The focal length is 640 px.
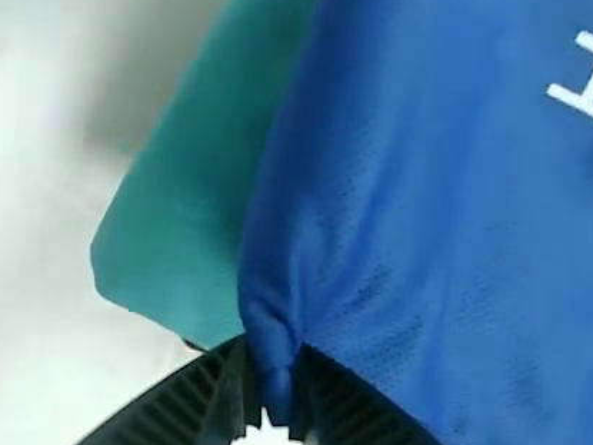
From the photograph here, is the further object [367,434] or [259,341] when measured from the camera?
[259,341]

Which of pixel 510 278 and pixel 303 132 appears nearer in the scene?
pixel 303 132

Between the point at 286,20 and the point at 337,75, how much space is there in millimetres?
29

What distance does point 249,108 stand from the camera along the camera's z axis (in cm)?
15.8

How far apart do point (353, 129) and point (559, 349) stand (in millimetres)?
97

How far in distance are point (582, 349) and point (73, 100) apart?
0.560 feet

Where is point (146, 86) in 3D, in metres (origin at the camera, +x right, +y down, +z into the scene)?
(-0.047, -0.042, 0.205)

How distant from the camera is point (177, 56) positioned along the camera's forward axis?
204mm

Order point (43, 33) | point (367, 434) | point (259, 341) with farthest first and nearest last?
point (43, 33), point (259, 341), point (367, 434)

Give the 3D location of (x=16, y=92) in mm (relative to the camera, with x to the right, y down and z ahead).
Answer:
(-85, -39, 201)

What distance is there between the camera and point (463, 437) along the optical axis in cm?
17.7

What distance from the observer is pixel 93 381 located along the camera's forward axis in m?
0.224

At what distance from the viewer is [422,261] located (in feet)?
0.526

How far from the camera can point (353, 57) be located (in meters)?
0.139

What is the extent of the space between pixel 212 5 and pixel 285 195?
0.091 m

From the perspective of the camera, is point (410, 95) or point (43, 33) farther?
point (43, 33)

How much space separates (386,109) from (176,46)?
8.9 centimetres

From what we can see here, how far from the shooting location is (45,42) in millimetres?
199

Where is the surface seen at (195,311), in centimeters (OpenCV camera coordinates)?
(-2.5, 2.2, 16.1)

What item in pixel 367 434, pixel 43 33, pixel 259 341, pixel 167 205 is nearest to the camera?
pixel 367 434

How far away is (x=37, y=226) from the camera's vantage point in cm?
21.0

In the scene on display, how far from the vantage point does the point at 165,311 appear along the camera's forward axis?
16.2 cm

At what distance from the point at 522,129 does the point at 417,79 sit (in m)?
0.041
